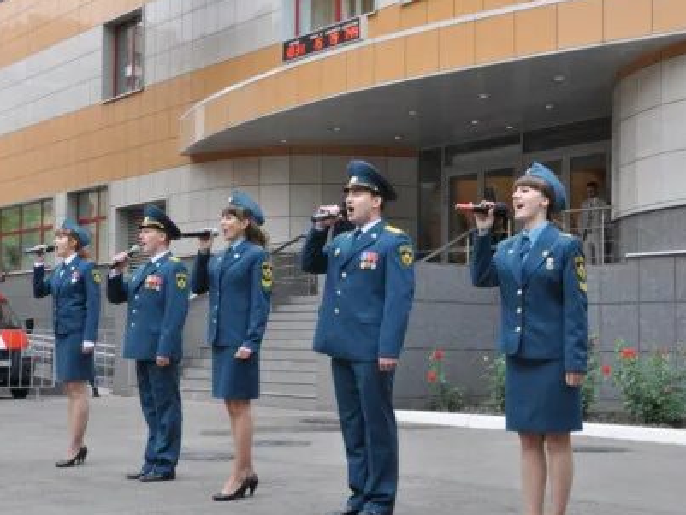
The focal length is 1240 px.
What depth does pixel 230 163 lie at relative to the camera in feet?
89.5

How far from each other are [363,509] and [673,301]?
1086 cm

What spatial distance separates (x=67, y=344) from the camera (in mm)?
10429

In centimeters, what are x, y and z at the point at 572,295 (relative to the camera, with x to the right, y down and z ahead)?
(120, 20, 652)

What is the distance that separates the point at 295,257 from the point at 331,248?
17.0 m

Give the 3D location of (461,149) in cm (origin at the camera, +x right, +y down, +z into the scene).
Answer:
(251, -229, 2642)

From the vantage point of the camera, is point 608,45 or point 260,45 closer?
point 608,45

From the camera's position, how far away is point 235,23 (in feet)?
87.0

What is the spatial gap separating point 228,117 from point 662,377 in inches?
473

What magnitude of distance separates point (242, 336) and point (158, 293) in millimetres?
1297

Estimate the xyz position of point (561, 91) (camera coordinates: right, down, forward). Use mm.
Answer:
(3679, -2789, 20926)

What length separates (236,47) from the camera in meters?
26.4

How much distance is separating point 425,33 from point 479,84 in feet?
4.51

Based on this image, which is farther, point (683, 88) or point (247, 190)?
point (247, 190)

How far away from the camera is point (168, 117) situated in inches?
1128

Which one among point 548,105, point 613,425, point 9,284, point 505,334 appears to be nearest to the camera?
point 505,334

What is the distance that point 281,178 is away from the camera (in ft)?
87.8

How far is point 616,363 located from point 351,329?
10.0 m

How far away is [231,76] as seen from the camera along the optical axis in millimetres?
26461

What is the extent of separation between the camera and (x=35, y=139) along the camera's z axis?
34.2 m

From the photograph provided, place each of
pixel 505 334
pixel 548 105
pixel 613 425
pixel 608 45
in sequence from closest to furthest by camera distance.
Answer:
pixel 505 334 < pixel 613 425 < pixel 608 45 < pixel 548 105

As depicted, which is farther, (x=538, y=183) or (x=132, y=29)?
(x=132, y=29)

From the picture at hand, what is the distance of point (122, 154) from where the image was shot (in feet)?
99.6
